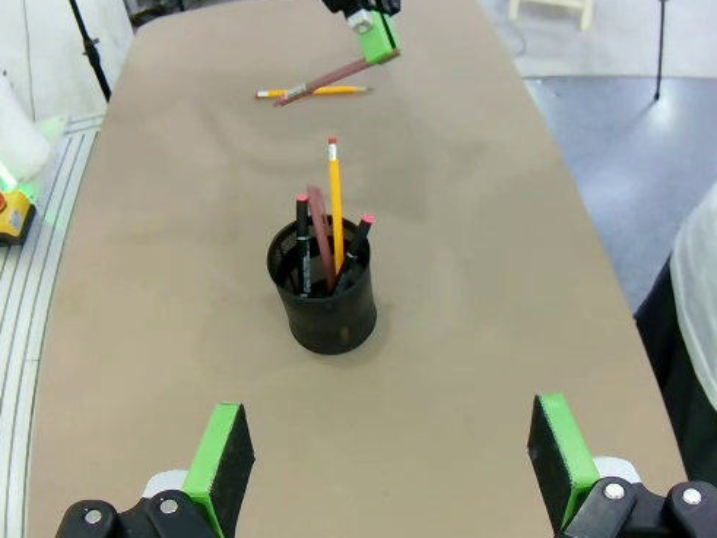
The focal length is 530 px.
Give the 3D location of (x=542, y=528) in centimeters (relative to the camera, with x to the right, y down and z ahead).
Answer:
(14.5, 20.8, 37.1)

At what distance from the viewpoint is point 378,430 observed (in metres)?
0.431

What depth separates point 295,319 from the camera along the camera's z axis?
1.436 feet

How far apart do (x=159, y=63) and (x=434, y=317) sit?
609 millimetres

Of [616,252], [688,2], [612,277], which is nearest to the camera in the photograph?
[612,277]

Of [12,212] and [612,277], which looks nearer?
[612,277]

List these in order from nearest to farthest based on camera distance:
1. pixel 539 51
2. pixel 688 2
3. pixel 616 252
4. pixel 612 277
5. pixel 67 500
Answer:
pixel 67 500, pixel 612 277, pixel 616 252, pixel 539 51, pixel 688 2

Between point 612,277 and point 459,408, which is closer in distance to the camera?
point 459,408

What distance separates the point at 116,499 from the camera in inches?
15.92

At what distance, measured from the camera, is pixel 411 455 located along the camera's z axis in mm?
417

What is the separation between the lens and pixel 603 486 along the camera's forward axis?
0.296ft

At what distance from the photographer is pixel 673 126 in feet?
6.343

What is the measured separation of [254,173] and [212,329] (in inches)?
8.07

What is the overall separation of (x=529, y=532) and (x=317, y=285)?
271mm

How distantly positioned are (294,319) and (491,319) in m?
0.182

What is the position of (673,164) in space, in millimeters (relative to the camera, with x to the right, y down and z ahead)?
(1244, -413, 1816)

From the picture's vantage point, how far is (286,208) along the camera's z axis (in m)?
0.575

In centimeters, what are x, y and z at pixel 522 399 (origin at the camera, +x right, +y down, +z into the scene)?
(14.1, 11.3, 43.5)

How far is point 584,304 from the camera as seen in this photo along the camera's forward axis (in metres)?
0.481

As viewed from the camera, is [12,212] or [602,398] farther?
[12,212]

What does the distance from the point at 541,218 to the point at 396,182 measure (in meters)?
0.164

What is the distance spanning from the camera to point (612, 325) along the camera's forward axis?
466mm

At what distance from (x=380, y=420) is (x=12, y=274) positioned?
64.9 centimetres
